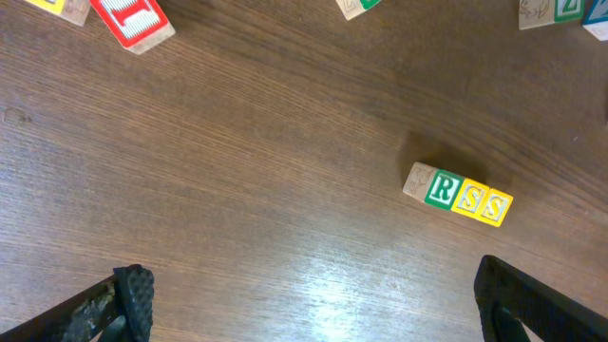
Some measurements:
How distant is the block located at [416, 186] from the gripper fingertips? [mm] Roughly 196 mm.
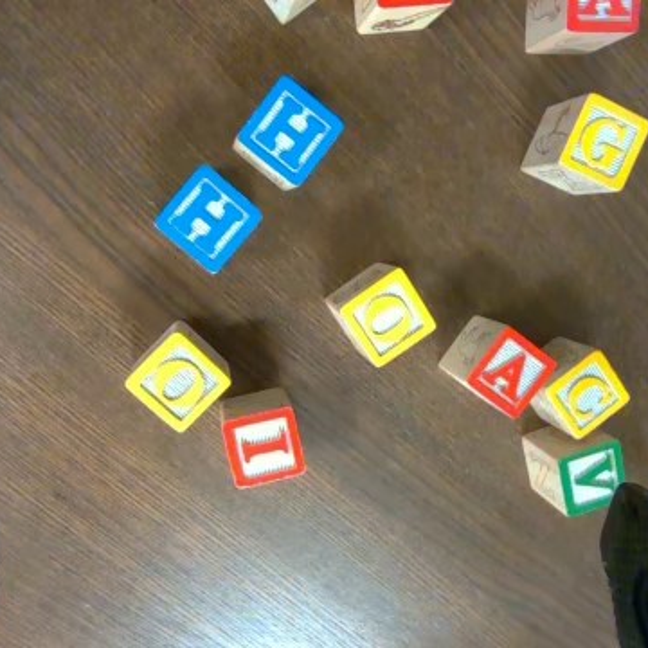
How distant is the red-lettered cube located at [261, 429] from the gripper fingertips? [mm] Roughly 142 mm.
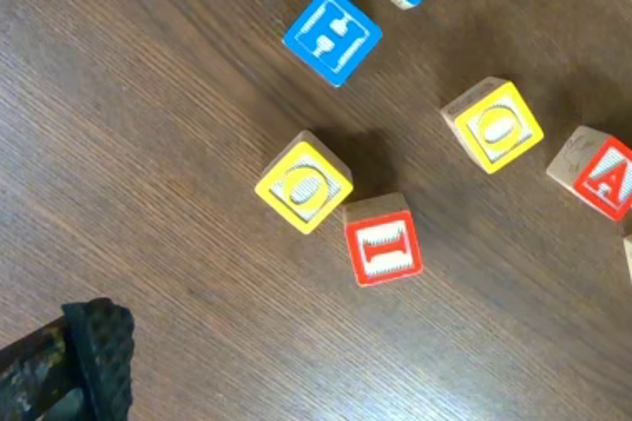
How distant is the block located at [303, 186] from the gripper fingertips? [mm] Roughly 140 mm.
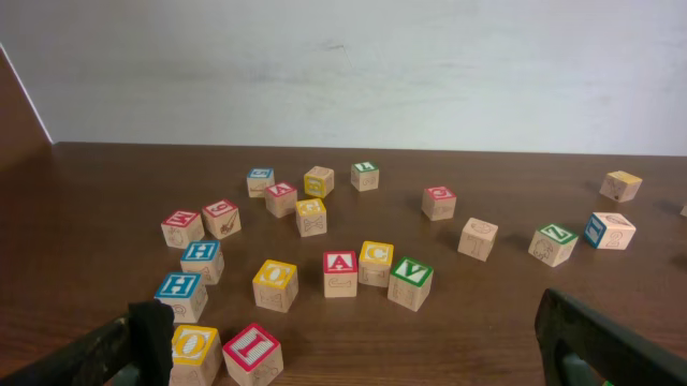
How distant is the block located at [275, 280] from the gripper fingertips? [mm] Roughly 216 mm.
